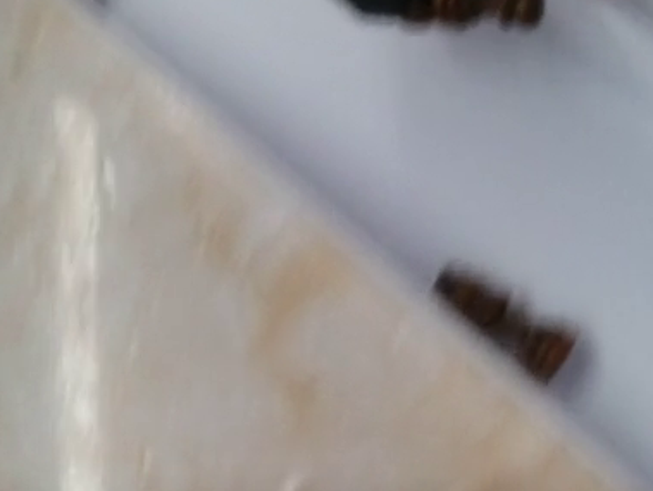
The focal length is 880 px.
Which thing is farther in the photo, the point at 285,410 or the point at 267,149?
the point at 267,149

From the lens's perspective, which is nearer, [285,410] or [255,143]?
[285,410]

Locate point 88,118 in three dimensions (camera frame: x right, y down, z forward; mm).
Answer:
(-82, -43, 294)

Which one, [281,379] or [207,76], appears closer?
[281,379]

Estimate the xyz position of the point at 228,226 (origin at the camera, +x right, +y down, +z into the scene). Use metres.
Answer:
(-0.031, -0.006, 0.276)

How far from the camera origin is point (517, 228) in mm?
258

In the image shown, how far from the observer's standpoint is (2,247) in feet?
0.94

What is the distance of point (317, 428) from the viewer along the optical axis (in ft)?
0.84

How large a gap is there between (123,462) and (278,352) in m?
0.06

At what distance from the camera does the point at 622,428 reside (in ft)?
0.78

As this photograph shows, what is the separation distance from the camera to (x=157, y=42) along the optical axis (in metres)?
0.30

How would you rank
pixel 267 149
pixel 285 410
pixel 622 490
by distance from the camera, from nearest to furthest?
pixel 622 490 < pixel 285 410 < pixel 267 149

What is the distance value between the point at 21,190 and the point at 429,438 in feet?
0.52

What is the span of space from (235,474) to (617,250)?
13.1 cm

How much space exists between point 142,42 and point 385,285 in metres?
0.12

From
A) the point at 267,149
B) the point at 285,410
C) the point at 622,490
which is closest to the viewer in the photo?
the point at 622,490

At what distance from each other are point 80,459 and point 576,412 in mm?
149

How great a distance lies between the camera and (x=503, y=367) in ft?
0.73

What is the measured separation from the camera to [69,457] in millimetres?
264

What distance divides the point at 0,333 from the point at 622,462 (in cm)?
19.6

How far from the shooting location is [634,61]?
261 mm

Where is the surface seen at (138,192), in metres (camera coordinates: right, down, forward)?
(-0.061, -0.017, 0.284)

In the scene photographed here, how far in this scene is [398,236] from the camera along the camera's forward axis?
0.26 metres
